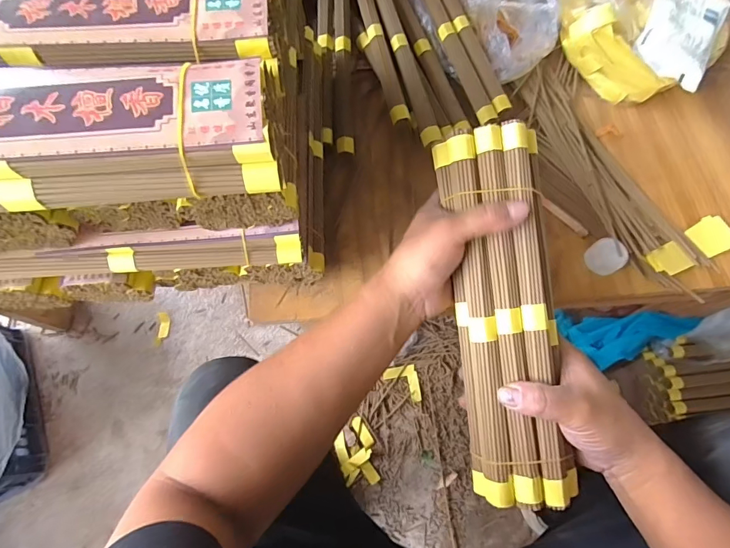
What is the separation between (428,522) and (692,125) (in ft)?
2.460

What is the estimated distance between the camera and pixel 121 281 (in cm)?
37.2

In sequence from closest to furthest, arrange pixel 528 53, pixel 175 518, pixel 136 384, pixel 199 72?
pixel 199 72 → pixel 175 518 → pixel 528 53 → pixel 136 384

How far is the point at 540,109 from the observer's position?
521mm

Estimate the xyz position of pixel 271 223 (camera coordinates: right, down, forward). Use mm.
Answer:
(-76, -41, 326)

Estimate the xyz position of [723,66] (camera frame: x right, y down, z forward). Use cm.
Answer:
(50.1, -29.0, 56.3)

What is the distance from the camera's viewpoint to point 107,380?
821 millimetres

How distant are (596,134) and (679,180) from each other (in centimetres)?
11.5

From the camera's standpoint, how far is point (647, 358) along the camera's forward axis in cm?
75.4

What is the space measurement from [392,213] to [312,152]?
0.117 metres

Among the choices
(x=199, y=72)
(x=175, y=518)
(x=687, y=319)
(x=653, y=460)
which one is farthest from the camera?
(x=687, y=319)

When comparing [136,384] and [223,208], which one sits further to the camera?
[136,384]

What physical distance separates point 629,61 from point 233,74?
0.519 metres

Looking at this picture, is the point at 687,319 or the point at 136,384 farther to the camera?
the point at 136,384

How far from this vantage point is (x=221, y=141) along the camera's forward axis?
0.732ft

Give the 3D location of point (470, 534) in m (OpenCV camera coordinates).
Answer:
(0.191, 0.471, 0.729)

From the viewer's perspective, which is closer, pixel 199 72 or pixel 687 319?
pixel 199 72

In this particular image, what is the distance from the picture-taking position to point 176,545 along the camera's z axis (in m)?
0.229

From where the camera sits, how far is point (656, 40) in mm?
506

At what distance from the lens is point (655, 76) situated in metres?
0.512

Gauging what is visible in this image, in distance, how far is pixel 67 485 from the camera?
75.4cm

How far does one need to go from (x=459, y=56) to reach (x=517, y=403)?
0.451 metres

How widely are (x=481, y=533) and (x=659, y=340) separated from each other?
0.484 m
